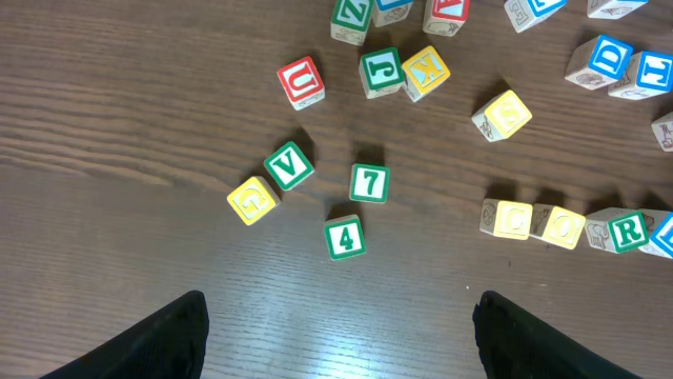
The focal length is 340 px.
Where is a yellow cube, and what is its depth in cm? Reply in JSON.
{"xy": [253, 199], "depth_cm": 28.0}
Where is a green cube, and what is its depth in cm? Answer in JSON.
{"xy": [370, 177], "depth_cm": 28.0}
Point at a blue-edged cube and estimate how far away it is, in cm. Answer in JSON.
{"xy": [599, 61], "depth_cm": 27.9}
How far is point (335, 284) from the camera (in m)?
0.314
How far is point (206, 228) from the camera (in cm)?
31.1
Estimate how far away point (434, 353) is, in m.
0.317
